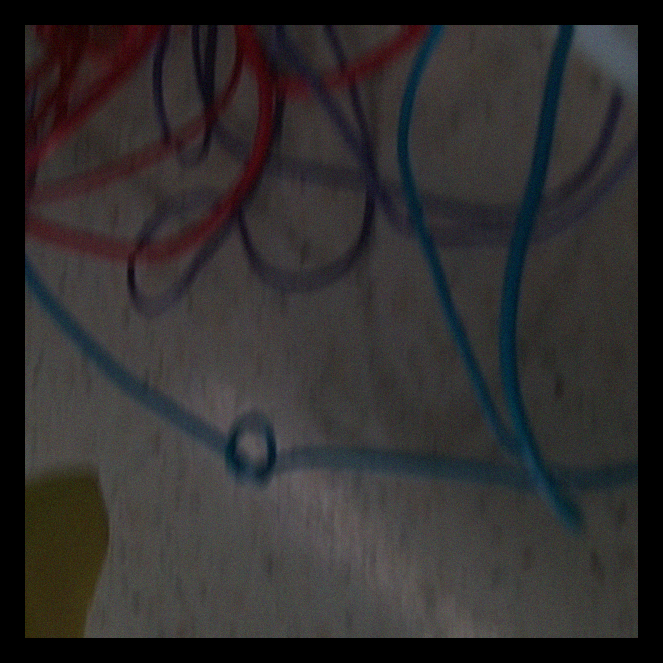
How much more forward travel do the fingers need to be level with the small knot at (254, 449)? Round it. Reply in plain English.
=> 5 cm more.
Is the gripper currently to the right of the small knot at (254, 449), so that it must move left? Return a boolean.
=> True
